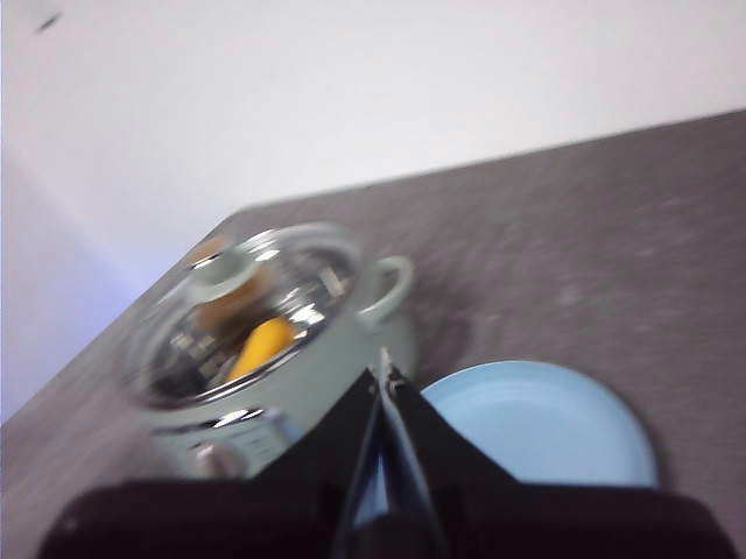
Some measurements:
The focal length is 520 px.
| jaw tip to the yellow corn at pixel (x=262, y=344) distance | 38.1 centimetres |
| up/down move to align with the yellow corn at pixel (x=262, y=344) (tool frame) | 16.5 centimetres down |
